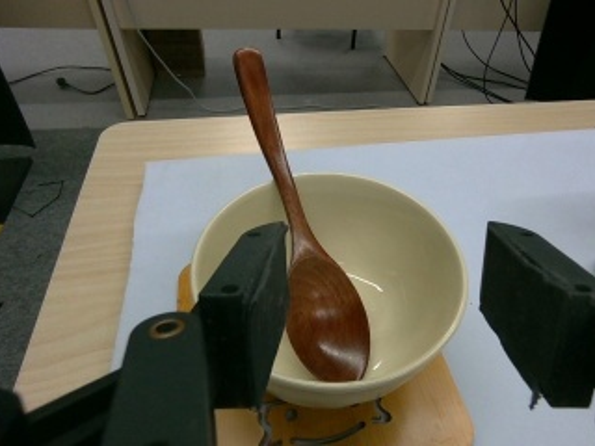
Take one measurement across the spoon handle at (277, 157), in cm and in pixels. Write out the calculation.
Real span ≈ 11.2 cm
Edges: (243, 48), (307, 248)
Apparent span = sqrt((307 - 243)^2 + (248 - 48)^2) = 210 px
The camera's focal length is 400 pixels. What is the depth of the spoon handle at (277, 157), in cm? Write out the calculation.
Distance from the camera = focal length * real span / apparent span = 400 * 11.2 / 210 = 21.3 cm
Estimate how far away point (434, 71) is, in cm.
172.4
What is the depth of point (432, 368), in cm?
21.5
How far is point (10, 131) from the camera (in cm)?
109.0
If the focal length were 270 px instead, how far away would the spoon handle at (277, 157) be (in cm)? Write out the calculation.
Distance from the camera = focal length * real span / apparent span = 270 * 11.2 / 210 = 14.4 cm
